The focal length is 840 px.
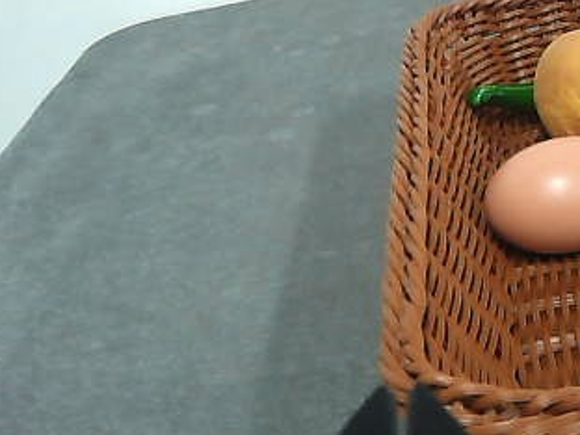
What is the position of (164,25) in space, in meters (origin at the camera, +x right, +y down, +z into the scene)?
(-0.106, -0.166, 0.745)

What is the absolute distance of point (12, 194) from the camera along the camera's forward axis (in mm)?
519

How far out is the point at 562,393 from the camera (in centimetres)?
19.1

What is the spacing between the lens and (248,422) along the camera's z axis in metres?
0.305

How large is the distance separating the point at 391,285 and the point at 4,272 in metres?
0.259

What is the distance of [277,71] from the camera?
0.582 metres

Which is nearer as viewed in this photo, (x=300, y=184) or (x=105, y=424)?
(x=105, y=424)

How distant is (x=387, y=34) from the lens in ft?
1.947

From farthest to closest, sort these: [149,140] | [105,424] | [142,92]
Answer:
1. [142,92]
2. [149,140]
3. [105,424]

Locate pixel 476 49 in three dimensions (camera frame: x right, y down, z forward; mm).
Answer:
(95, -87, 424)

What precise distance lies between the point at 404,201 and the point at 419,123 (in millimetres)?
57

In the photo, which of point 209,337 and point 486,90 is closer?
point 209,337

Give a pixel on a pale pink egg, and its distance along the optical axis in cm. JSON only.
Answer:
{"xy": [566, 194], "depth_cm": 29.1}

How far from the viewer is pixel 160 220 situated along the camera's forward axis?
446 millimetres

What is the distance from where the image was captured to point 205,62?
635 millimetres

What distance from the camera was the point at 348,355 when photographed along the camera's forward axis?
0.319 meters

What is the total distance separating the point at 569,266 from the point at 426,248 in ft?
0.256

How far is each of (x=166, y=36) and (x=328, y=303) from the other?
1.391ft
